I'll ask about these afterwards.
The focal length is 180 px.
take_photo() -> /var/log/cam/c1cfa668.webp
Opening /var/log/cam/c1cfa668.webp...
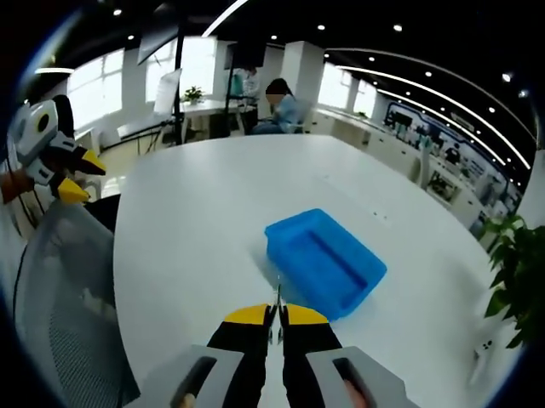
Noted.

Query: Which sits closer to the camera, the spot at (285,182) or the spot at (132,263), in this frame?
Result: The spot at (132,263) is in front.
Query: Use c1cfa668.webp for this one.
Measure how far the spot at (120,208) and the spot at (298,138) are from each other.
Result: approx 33.6 inches
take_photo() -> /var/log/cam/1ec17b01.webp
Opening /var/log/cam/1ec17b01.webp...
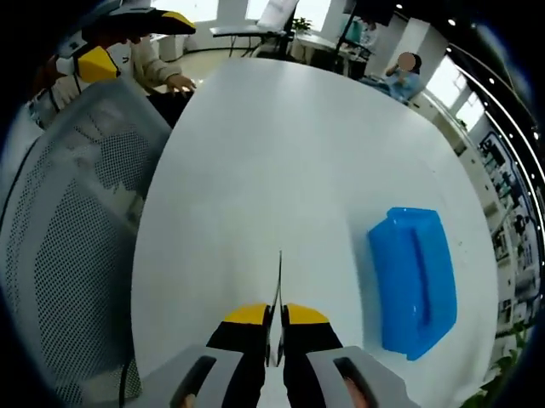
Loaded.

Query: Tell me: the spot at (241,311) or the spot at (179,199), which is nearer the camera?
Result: Closer: the spot at (241,311)
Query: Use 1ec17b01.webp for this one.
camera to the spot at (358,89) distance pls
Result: Approximately 18.0 inches.
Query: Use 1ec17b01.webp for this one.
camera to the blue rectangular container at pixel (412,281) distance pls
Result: It's about 7.2 inches away.
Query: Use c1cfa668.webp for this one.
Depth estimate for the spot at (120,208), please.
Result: The spot at (120,208) sits about 12.7 inches away.
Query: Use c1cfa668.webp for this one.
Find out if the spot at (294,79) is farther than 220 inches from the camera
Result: No
